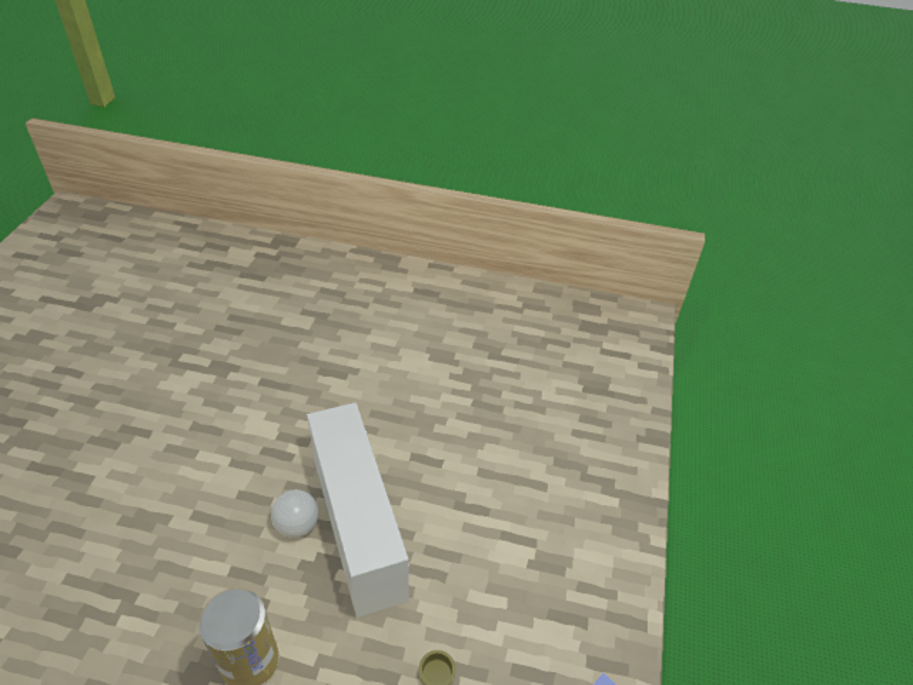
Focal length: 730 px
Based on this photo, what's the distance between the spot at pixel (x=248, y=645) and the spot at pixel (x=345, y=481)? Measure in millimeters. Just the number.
215
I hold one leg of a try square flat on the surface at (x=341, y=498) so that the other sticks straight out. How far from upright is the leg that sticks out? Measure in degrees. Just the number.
0
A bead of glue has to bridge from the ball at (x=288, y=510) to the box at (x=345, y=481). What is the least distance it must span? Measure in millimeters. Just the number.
13
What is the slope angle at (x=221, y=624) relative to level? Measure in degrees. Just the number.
0
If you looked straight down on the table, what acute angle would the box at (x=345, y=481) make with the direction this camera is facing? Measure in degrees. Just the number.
22
